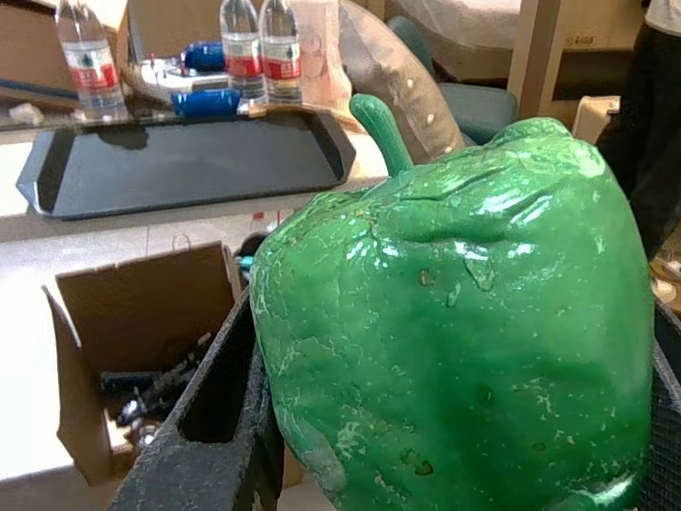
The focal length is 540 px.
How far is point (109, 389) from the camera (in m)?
1.415
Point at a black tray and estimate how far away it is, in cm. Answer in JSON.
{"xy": [132, 166], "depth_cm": 76.6}
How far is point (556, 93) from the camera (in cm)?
252.9
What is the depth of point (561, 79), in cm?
249.2
